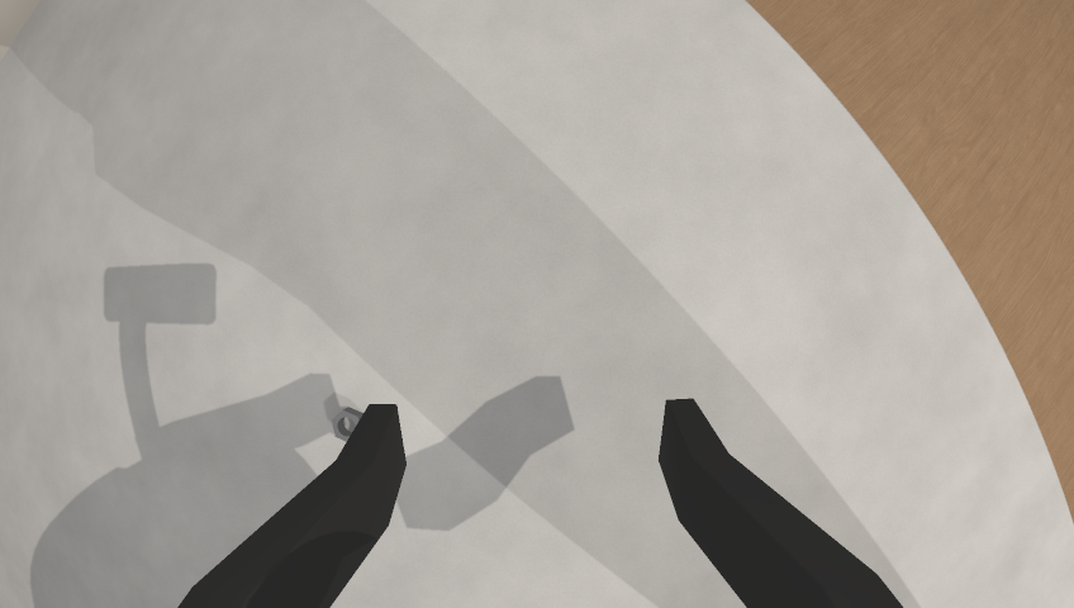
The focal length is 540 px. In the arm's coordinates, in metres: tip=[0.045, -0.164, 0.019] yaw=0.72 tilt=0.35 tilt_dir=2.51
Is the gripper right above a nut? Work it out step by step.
Nut: at (340, 422)
Going straight down, the gripper lands at: (541, 400)
Gap right in the image ≈ -0.086 m
Gap up in the image ≈ -0.010 m
Image right, in the arm's axes = (cos(yaw), sin(yaw)) = (cos(0.72), sin(0.72)) = (0.752, 0.659)
Image up, in the arm's axes = (-sin(yaw), cos(yaw)) = (-0.659, 0.752)
Move = gap right × image right + gap up × image up = -0.086 × (0.752, 0.659) + (-0.010) × (-0.659, 0.752) = (-0.058, -0.064) m
New position = tip + move = (0.045, -0.164) + (-0.058, -0.064) = (-0.013, -0.228) m
Length of the move = √((-0.058)² + (-0.064)²) = 0.086 m
Lined up (within 0.02 m)? 0.086 ≥ 0.02, so no
